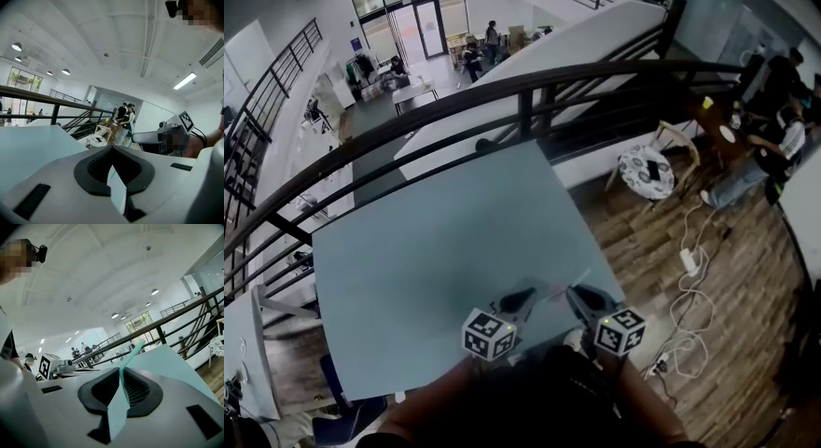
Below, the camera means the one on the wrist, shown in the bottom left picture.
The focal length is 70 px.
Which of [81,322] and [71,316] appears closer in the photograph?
[71,316]

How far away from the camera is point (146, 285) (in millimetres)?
3965

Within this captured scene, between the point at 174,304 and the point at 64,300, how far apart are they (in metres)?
7.067

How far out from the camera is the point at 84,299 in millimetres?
3368

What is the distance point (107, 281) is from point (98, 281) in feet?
1.538

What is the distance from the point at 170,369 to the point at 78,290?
3825 mm

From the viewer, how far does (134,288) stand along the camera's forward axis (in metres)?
4.006

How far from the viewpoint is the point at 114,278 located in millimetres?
2785

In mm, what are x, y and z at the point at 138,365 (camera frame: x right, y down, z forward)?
(263, 309, 603)

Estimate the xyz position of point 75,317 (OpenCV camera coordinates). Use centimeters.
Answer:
(-220.5, -107.0, 370.5)

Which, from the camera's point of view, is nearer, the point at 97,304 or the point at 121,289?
the point at 121,289

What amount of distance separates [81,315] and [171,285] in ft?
20.037

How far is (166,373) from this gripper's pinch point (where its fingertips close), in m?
0.450

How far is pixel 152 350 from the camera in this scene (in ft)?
2.307

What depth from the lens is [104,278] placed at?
2593mm

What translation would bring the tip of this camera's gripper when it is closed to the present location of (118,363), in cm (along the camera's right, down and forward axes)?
(7.7, 35.0, 80.1)

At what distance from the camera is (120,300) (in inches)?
194.26

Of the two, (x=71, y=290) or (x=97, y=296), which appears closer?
(x=71, y=290)

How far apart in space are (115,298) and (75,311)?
2.892m

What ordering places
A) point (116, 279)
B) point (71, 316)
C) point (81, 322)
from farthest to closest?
point (81, 322), point (71, 316), point (116, 279)

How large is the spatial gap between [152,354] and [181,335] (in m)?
2.311

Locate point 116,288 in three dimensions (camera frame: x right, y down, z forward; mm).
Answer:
(185, -2947, 3566)

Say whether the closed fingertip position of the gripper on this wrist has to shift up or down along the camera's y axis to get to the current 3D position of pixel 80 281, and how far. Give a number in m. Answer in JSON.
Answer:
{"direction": "up", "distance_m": 2.282}

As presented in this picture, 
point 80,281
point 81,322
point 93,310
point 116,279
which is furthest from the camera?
point 93,310

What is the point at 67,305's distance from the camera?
3018 mm

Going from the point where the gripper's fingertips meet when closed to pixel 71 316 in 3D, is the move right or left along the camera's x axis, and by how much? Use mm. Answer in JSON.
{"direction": "left", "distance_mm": 2377}

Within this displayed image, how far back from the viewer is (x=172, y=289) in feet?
8.601
